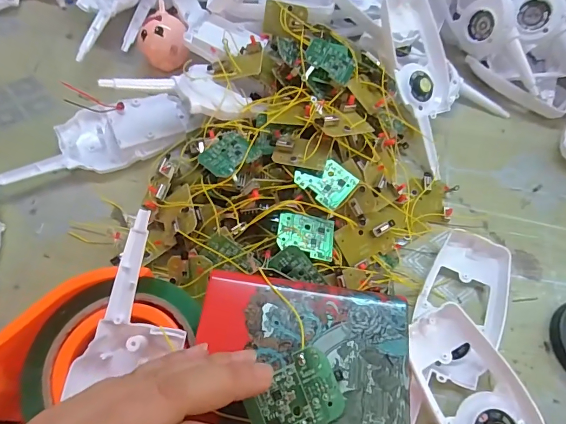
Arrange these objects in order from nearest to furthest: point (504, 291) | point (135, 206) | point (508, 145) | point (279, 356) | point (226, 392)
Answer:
1. point (226, 392)
2. point (279, 356)
3. point (504, 291)
4. point (135, 206)
5. point (508, 145)

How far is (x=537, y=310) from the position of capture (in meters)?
0.31

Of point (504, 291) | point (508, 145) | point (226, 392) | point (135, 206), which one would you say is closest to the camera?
point (226, 392)

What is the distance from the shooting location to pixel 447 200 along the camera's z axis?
353mm

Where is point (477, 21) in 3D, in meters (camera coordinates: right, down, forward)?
(0.197, -0.192, 0.399)

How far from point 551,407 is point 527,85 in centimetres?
28.6

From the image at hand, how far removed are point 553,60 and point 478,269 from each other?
0.24 metres

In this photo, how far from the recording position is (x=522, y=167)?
37.4 cm

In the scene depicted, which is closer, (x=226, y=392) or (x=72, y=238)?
(x=226, y=392)

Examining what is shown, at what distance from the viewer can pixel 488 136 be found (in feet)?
1.28

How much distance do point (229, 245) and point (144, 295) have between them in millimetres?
72

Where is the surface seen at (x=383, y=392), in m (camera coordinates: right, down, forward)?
(0.048, 0.086, 0.188)

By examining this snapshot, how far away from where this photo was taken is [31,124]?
373 mm

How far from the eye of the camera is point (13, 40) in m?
0.41

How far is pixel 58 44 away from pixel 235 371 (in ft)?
1.33

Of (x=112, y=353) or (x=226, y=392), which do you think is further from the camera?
(x=112, y=353)

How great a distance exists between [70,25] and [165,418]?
17.45 inches

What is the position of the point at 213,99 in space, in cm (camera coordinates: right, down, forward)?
(-5.6, -9.0, 31.8)

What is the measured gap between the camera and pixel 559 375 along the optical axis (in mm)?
285

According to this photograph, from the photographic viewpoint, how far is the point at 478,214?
0.35 m

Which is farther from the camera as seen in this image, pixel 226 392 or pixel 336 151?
pixel 336 151

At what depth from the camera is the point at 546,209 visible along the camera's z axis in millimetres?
352

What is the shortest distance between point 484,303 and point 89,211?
0.33m
